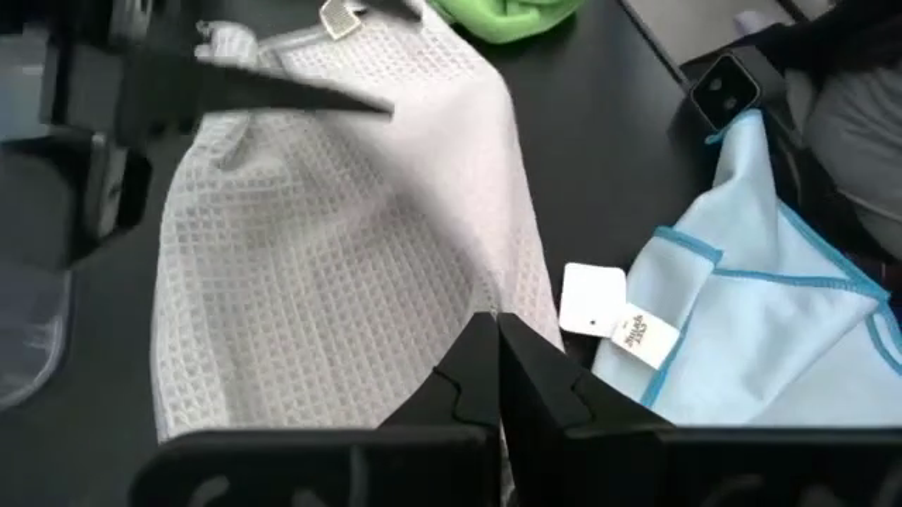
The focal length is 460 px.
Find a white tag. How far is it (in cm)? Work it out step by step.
Pixel: (646, 337)
Endpoints: (620, 321), (670, 351)
Apparent span = sqrt((670 - 620)^2 + (351 - 321)^2) = 58 px
Physical span: about 3.2 cm
Depth = focal length * physical span / apparent span = 460 * 3.2 / 58 = 25.4 cm
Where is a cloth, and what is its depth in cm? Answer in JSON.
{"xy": [784, 358], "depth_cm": 24.3}
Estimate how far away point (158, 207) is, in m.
0.270
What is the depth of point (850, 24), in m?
0.640
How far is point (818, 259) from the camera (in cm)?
28.1
